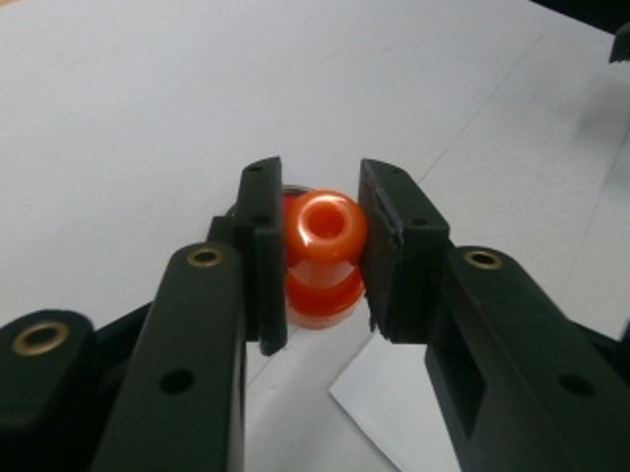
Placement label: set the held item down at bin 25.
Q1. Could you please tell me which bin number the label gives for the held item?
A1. The label gives bin 25.

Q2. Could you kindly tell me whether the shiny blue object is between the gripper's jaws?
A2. It's orange, not blue, and yes.

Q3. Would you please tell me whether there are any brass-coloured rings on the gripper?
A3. Yes, there are brass-coloured rings on the gripper.

Q4. Depth estimate for the small orange stamp at <323, 256>, please.
A4. About 98 mm

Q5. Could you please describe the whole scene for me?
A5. Two dark gripper fingers reach in from the bottom of the photo, with a small, glossy orange object between their tips. Below them is a pale, whitish surface with some thin lines and a white, paper-like piece at the lower right. Something dark is partly visible in the top right corner.

